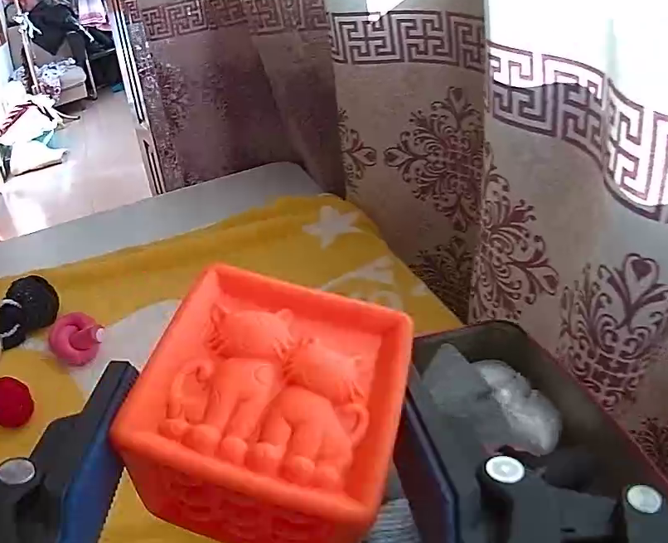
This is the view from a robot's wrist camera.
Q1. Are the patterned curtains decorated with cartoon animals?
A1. No, scrolls and a Greek-key border

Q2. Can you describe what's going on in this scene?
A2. A gripper is holding an orange block with two raised cat figures on its face, above a surface covered by a yellow cloth with white shapes. A few small colourful objects lie on the left, and an open dark container with clear plastic-looking items sits on the right. Patterned curtains hang behind, and a cluttered area with clothes or fabric shows through an opening at the upper left.

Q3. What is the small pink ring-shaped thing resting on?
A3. A yellow and white cloth

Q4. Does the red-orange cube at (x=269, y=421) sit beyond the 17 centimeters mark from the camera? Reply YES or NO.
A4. NO.

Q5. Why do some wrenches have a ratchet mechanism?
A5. It lets you keep turning a fastener without lifting the tool off and repositioning it after each swing.

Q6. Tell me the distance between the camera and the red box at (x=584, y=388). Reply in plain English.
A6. 24.3 centimeters, roughly.

